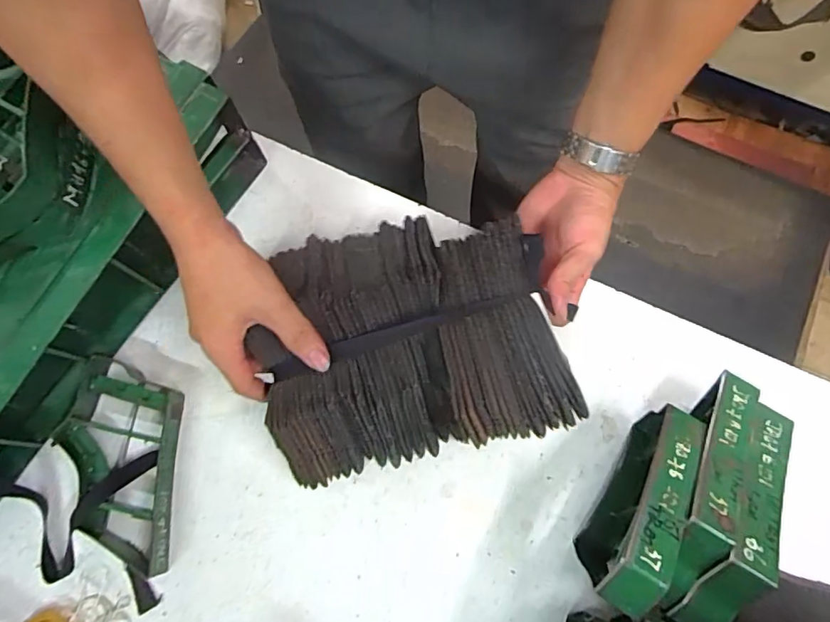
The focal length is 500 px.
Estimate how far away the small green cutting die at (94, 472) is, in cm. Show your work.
Opposite edges: (167, 386), (149, 577)
True span ≈ 16.8 cm
Span in pixels = √((167 - 149)² + (577 - 386)²) = 192 px
Distance = focal length · true span / span in pixels = 500 · 16.8 / 192 = 43.8 cm
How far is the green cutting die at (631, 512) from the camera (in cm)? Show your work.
Opposite edges: (696, 418), (603, 600)
True span ≈ 15.7 cm
Span in pixels = √((696 - 603)² + (600 - 418)²) = 204 px
Distance = focal length · true span / span in pixels = 500 · 15.7 / 204 = 38.5 cm
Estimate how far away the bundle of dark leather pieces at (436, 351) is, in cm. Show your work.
Opposite edges: (266, 425), (566, 358)
True span ≈ 25.6 cm
Span in pixels = √((566 - 266)² + (425 - 358)²) = 307 px
Distance = focal length · true span / span in pixels = 500 · 25.6 / 307 = 41.7 cm
